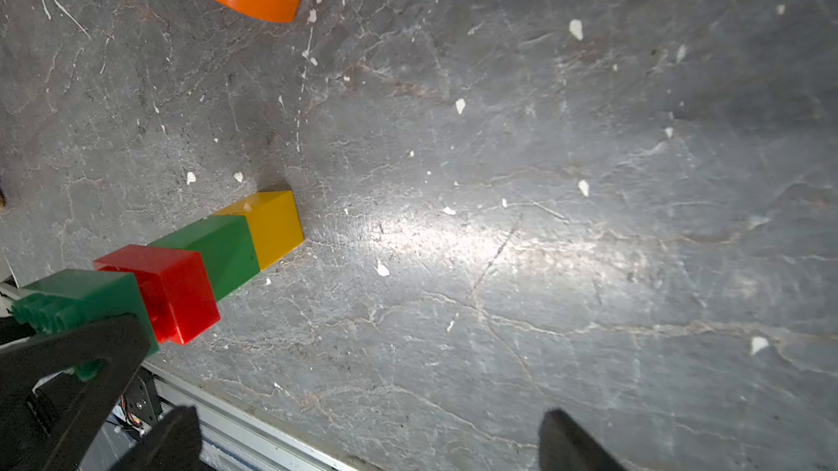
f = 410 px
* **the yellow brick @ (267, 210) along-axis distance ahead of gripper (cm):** 14.2
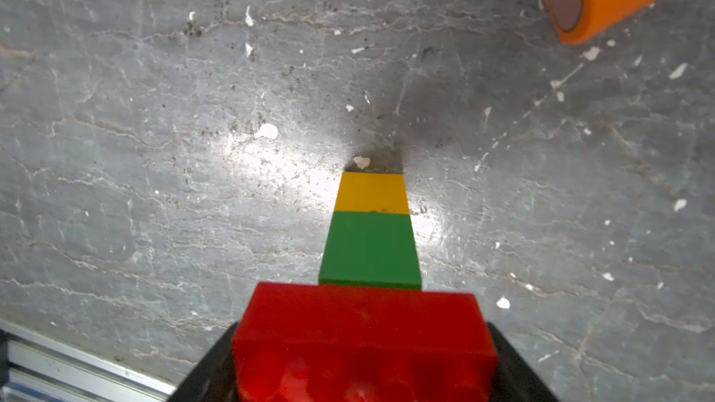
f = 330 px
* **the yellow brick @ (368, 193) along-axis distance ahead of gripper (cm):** 6.1
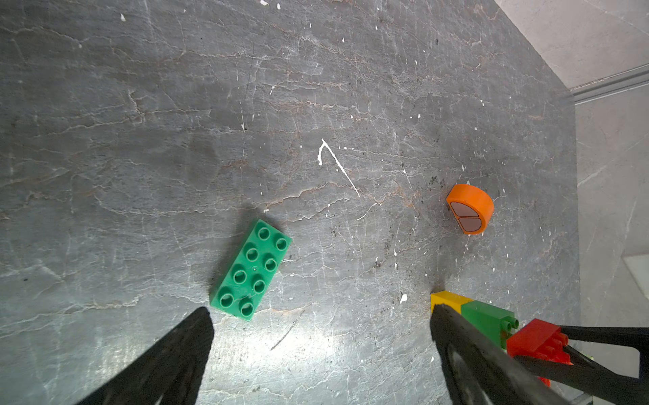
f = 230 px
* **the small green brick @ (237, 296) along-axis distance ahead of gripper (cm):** 5.1
